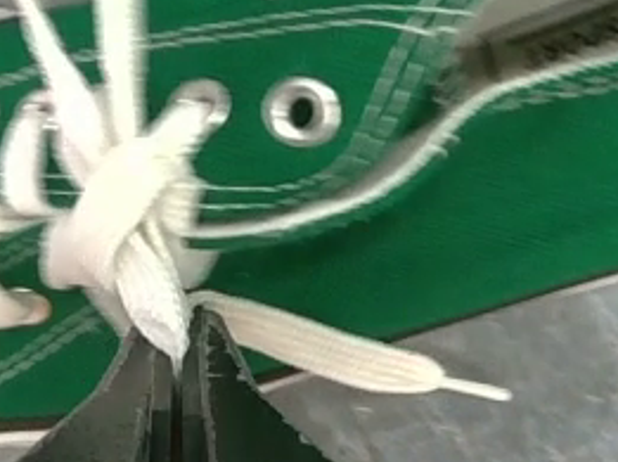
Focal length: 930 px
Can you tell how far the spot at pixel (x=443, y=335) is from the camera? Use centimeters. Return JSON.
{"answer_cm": 19.2}
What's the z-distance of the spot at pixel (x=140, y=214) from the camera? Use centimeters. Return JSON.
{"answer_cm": 12.5}
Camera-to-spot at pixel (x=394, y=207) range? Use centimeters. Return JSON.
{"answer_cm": 15.4}
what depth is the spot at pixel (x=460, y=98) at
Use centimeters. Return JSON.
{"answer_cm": 13.9}
